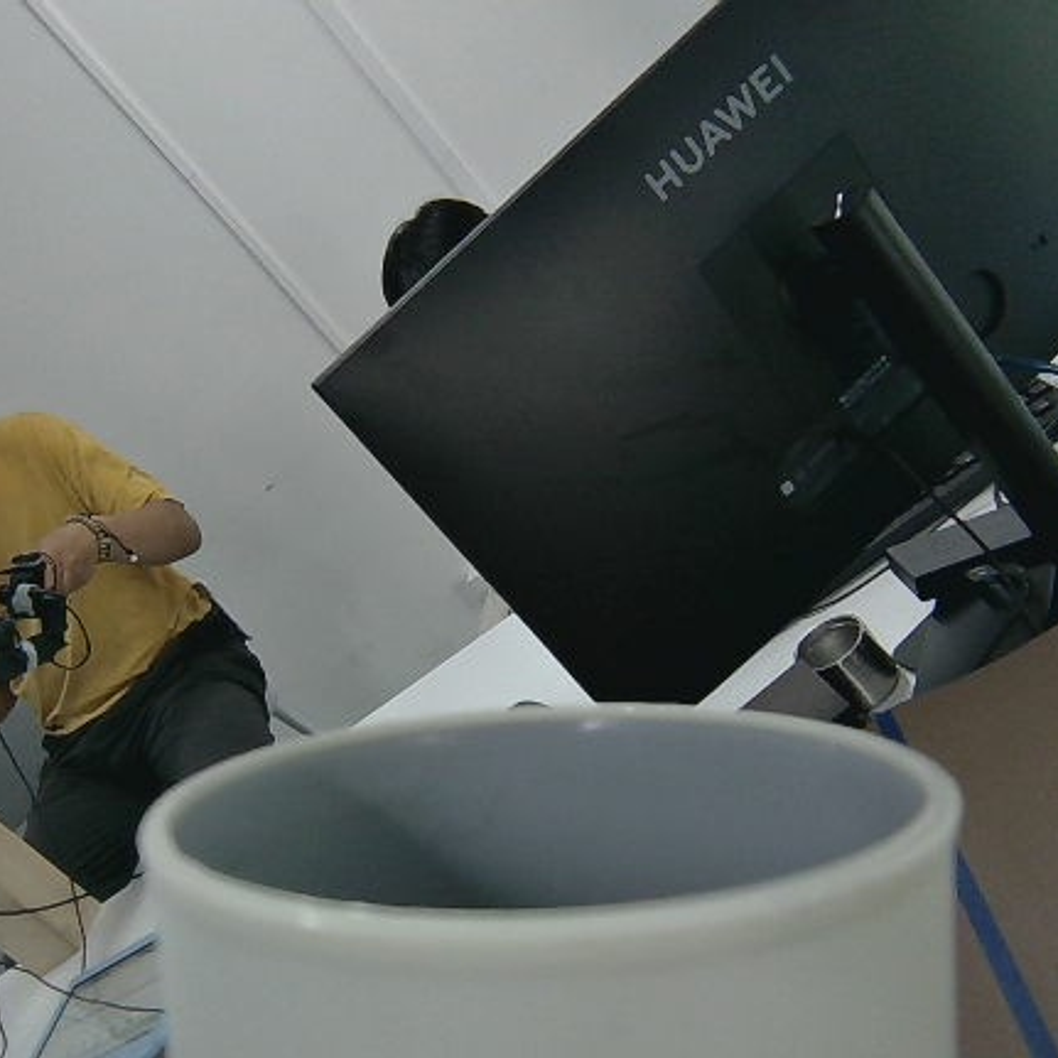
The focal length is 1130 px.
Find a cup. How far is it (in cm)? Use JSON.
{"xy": [533, 943], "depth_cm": 10.1}
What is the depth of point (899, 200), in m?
0.683
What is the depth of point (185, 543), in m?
1.917
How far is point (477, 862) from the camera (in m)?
0.173
